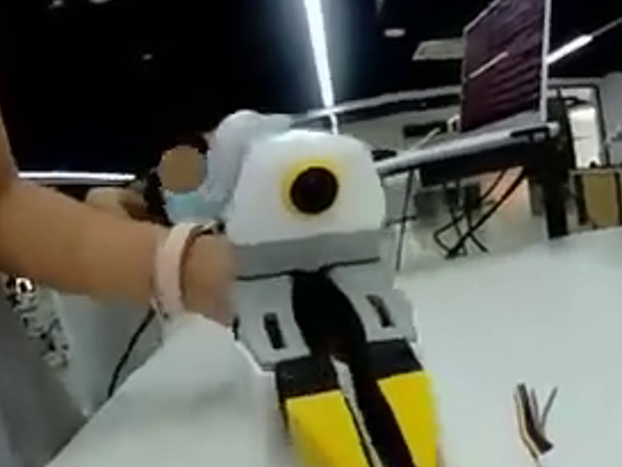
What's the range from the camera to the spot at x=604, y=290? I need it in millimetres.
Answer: about 330 millimetres
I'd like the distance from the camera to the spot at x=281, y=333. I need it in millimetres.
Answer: about 204 millimetres
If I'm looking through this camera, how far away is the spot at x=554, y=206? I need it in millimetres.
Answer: about 696 millimetres
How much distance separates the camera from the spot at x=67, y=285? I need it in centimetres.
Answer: about 33.5 centimetres
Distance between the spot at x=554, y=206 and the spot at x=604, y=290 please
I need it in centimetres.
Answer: about 40.7 centimetres
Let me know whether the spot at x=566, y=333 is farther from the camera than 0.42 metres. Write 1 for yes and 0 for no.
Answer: 0
